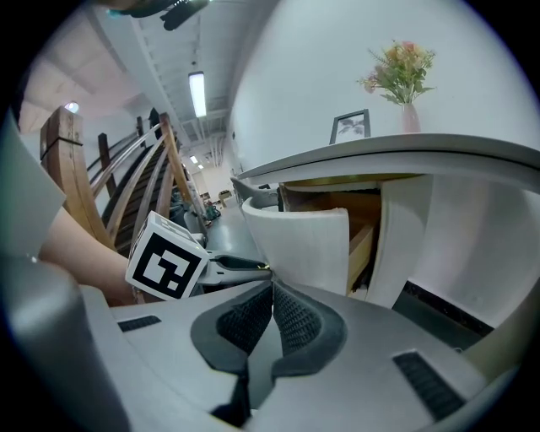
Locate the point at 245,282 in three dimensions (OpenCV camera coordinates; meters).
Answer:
(-0.038, 0.094, 0.170)

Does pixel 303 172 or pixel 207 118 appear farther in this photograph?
pixel 207 118

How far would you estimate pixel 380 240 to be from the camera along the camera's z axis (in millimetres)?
171

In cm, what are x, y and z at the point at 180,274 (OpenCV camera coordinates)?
(-9.2, 5.7, 10.4)

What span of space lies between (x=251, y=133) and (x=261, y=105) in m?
0.61

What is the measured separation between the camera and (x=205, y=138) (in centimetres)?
342.2

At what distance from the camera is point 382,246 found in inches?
6.82

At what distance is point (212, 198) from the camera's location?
4323 mm

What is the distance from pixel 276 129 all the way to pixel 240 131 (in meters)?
1.48

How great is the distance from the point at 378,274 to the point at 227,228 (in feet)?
8.35

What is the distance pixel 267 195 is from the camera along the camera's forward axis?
2.862ft

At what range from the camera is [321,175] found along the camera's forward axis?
12.7 cm

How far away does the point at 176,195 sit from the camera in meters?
2.07

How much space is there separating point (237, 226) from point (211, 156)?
3073mm

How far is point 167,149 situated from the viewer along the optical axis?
5.358 feet

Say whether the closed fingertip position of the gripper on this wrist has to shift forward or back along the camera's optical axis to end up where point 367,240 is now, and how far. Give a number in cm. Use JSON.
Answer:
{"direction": "forward", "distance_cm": 6.9}

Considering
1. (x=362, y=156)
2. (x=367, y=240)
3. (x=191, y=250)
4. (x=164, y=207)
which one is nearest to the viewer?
(x=362, y=156)

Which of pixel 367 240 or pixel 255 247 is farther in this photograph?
pixel 255 247

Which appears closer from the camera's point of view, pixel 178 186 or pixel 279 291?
pixel 279 291

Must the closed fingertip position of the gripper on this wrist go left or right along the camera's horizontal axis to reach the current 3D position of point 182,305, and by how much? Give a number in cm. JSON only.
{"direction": "left", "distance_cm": 4.8}

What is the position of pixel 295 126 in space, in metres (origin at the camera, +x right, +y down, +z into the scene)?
(0.188, -0.733, 0.914)

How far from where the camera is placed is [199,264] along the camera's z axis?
11.7 cm

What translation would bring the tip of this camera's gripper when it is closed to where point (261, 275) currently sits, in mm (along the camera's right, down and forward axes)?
(-11, 40, 85)

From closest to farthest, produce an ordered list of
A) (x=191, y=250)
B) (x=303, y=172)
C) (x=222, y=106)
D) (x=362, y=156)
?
1. (x=362, y=156)
2. (x=191, y=250)
3. (x=303, y=172)
4. (x=222, y=106)

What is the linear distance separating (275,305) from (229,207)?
4557 mm

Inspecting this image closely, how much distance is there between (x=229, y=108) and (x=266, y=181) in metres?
3.25

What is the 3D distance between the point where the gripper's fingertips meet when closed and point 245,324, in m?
0.04
